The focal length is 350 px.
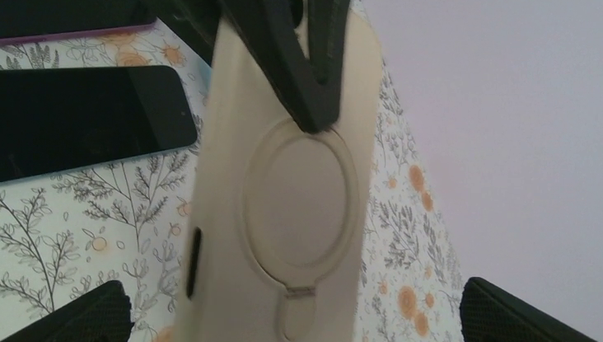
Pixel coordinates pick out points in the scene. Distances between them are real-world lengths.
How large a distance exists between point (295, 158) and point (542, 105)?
1.432 feet

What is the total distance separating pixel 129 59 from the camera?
0.278 m

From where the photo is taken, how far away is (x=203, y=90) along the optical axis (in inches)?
12.52

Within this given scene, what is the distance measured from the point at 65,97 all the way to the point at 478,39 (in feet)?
1.511

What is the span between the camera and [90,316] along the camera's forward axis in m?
0.076

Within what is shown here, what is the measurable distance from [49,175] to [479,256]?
0.554 meters

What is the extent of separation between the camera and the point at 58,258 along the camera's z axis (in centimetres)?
21.8

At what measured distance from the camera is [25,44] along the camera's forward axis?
23.1cm

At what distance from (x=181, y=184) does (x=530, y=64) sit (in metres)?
0.420

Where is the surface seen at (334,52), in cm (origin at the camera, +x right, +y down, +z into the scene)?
(1.0, -3.8, 11.4)

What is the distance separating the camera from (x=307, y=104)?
0.355 ft

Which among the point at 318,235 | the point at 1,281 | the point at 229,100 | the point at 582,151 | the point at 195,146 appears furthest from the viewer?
the point at 582,151

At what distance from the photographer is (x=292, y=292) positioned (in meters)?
0.116

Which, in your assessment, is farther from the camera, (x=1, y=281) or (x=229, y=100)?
(x=1, y=281)

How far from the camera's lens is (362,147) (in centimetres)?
14.2

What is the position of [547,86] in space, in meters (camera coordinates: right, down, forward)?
(0.290, -0.099, 0.423)

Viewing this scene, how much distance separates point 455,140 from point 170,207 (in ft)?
1.342

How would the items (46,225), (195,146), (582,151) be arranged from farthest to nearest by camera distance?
1. (582,151)
2. (195,146)
3. (46,225)

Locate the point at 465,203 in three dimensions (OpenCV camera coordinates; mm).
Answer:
(244, 49, 534)

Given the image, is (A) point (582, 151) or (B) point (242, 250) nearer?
(B) point (242, 250)

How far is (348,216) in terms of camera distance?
0.136 meters

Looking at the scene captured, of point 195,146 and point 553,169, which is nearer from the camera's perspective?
point 195,146

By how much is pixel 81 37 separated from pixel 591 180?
1.778 ft
